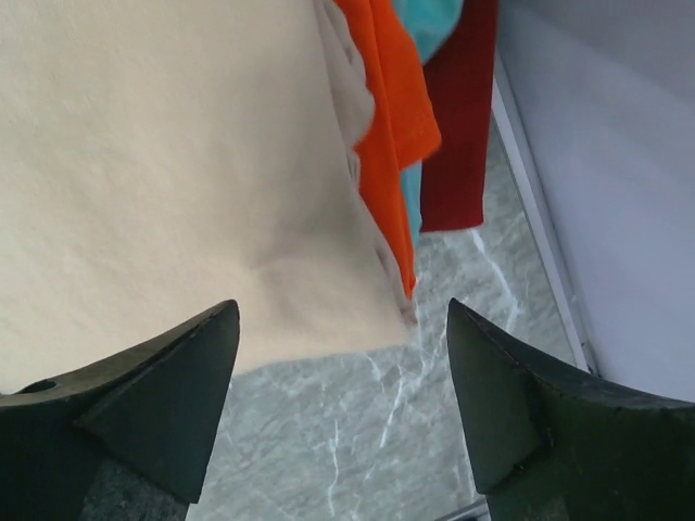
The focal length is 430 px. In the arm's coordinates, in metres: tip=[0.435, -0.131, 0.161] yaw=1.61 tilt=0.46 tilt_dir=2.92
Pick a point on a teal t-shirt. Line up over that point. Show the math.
Teal t-shirt: pixel (429, 22)
Where the gripper would land: (336, 284)
Offset right in the picture ≈ 0.046 m
Offset up in the picture ≈ 0.094 m
Picture right, in the arm's axes = (cos(yaw), sin(yaw)) = (cos(1.61), sin(1.61)) = (-0.039, 0.999)
Picture up, in the arm's axes = (-sin(yaw), cos(yaw)) = (-0.999, -0.039)
Move = offset right * picture right + offset up * picture up = 0.046 * (-0.039, 0.999) + 0.094 * (-0.999, -0.039) = (-0.096, 0.042) m
Goal = tip + move = (0.435, -0.131) + (-0.096, 0.042) = (0.339, -0.089) m
Distance to move = sqrt((-0.096)^2 + 0.042^2) = 0.105 m
Lined up before moving (within 0.02 m)? 0.105 >= 0.02, so no
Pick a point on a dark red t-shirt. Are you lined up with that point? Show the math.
Dark red t-shirt: pixel (462, 119)
Where the gripper would land: (336, 284)
Offset right in the picture ≈ 0.069 m
Offset up in the picture ≈ 0.052 m
Picture right, in the arm's axes = (cos(yaw), sin(yaw)) = (cos(1.61), sin(1.61)) = (-0.039, 0.999)
Picture up, in the arm's axes = (-sin(yaw), cos(yaw)) = (-0.999, -0.039)
Move = offset right * picture right + offset up * picture up = 0.069 * (-0.039, 0.999) + 0.052 * (-0.999, -0.039) = (-0.055, 0.067) m
Goal = tip + move = (0.435, -0.131) + (-0.055, 0.067) = (0.380, -0.064) m
Distance to move = sqrt((-0.055)^2 + 0.067^2) = 0.087 m
Lined up (within 0.02 m)? 0.087 >= 0.02, so no
